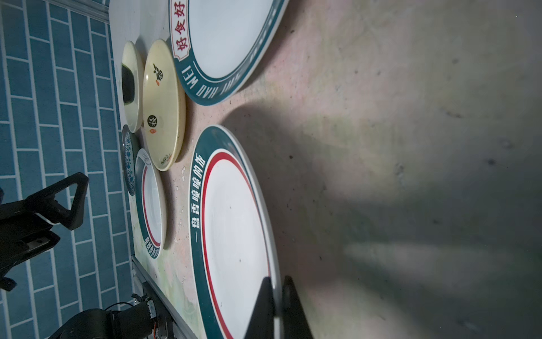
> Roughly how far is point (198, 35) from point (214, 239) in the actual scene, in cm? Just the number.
18.8
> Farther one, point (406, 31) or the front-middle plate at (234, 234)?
front-middle plate at (234, 234)
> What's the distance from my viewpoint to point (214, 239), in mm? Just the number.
194
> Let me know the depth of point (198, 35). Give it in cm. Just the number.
18.4
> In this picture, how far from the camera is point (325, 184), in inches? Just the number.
4.2
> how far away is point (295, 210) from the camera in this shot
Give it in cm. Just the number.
12.3
